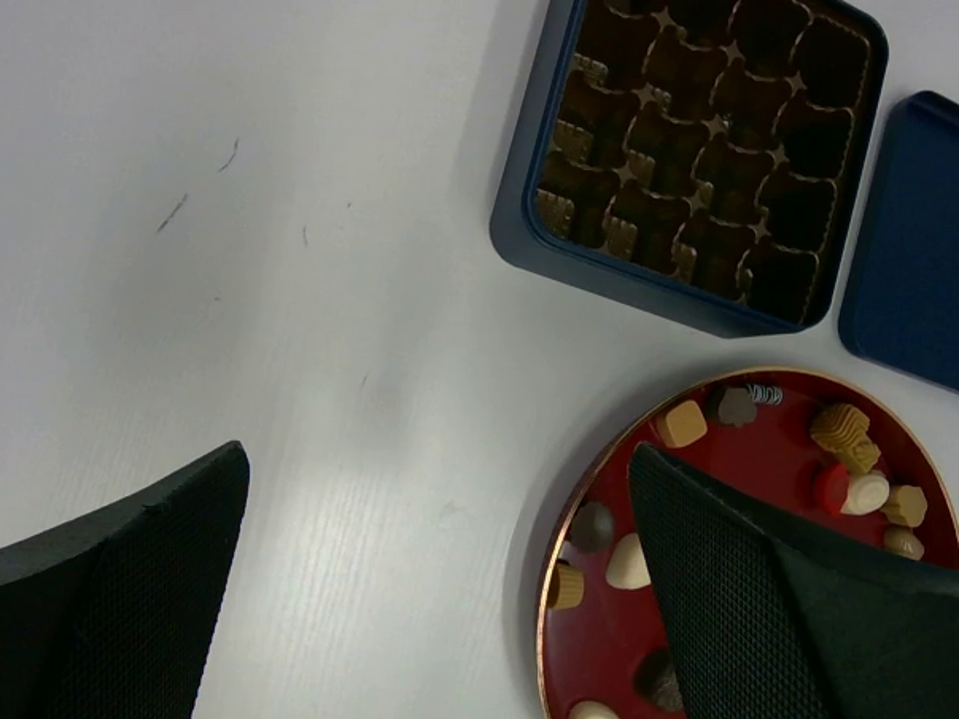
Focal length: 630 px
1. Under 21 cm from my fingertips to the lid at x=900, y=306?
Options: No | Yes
No
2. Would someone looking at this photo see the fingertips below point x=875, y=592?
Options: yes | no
no
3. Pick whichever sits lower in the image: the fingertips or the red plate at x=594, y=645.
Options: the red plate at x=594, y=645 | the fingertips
the red plate at x=594, y=645
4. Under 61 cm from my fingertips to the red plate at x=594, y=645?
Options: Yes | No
Yes
